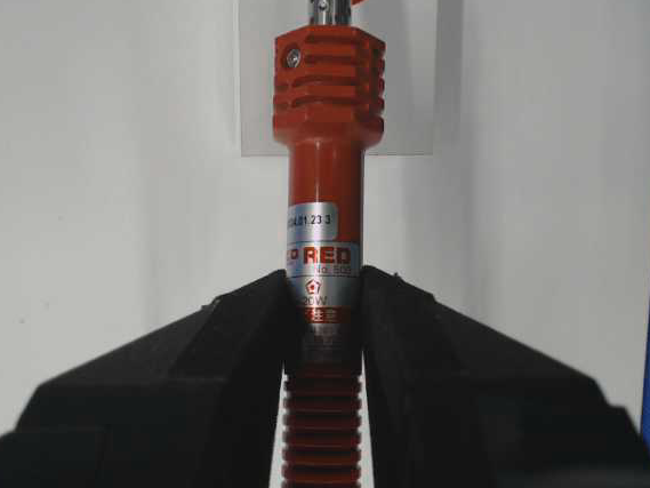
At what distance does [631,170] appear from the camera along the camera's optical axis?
0.25 m

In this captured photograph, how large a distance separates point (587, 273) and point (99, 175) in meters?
0.16

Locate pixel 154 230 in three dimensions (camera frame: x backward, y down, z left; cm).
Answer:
(-22.1, -0.4, 5.1)

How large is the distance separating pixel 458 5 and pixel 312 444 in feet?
0.47

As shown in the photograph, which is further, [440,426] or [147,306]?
[147,306]

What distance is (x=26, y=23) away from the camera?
0.675 ft

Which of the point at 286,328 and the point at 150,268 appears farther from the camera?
the point at 150,268

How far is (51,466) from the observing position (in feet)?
0.23

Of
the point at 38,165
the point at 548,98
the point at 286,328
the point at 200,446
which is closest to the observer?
the point at 200,446

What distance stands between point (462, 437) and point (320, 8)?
0.11 meters

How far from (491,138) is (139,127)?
4.27 inches

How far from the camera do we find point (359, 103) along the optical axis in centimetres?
15.5

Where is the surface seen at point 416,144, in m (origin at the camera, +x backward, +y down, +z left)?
(-0.220, -0.029, -0.027)

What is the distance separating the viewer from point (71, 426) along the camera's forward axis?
74 millimetres

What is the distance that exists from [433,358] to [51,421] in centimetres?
4.5

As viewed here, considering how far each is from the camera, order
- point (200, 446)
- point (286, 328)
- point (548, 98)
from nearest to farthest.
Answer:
point (200, 446) < point (286, 328) < point (548, 98)

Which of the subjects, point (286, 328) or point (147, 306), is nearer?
point (286, 328)

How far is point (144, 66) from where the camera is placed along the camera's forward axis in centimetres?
21.3

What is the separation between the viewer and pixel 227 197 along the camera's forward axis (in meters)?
0.22

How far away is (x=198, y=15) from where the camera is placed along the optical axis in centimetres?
21.3

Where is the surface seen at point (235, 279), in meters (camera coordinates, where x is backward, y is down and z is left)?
(-0.228, 0.011, 0.027)

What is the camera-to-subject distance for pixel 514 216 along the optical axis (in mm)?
242
